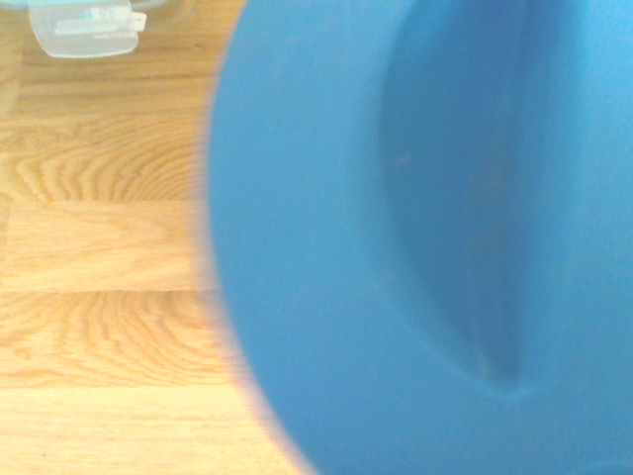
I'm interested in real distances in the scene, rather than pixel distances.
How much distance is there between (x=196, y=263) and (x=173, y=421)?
0.09 m

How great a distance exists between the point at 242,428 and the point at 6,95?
0.768 ft

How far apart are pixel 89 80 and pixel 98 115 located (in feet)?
0.07

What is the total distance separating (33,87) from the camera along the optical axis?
0.35m

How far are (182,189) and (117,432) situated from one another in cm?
13.6

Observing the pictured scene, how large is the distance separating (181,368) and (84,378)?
5.1cm

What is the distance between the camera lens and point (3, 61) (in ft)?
1.17

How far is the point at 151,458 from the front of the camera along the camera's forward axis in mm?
318

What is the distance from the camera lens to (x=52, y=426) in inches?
12.58

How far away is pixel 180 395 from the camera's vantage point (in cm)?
32.4

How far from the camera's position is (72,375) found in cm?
32.4

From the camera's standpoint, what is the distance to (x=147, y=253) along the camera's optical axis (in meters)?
0.34

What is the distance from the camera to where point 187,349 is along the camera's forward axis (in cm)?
32.9

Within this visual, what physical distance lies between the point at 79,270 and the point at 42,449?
95 millimetres

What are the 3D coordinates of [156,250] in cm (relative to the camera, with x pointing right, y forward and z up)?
(-9.0, 33.7, -1.1)

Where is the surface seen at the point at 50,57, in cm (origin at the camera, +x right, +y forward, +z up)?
(-15.7, 35.7, 10.3)

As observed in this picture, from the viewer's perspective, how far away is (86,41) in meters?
0.35

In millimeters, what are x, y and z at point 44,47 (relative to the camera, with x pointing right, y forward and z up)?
(-161, 356, 108)
